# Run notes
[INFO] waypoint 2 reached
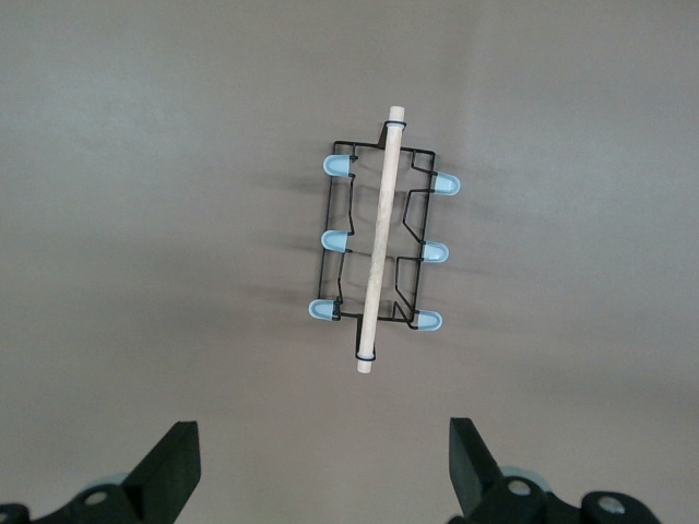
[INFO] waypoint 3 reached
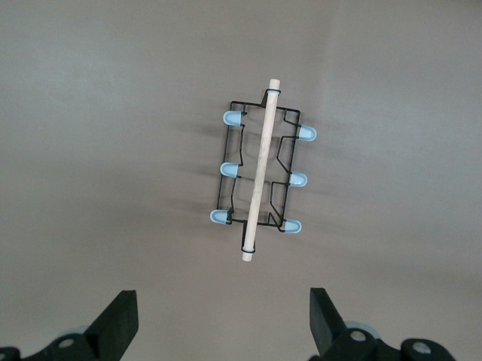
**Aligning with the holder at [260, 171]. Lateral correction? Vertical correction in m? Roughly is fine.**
right by 0.03 m, then up by 0.06 m

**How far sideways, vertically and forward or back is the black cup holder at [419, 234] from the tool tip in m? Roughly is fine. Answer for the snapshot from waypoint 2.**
right by 0.10 m, then up by 0.07 m, then forward by 0.41 m

